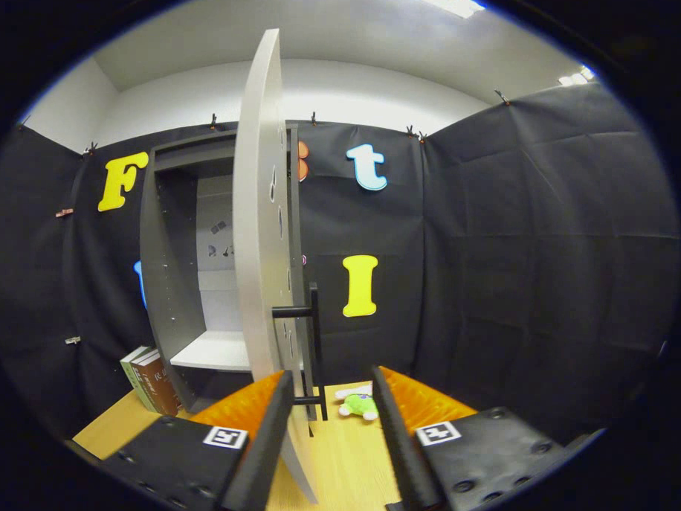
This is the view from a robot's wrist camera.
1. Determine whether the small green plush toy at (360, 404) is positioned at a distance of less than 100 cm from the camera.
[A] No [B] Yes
B
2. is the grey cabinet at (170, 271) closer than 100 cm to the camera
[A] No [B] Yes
B
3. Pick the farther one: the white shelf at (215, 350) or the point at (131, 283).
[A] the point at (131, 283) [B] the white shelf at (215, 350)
A
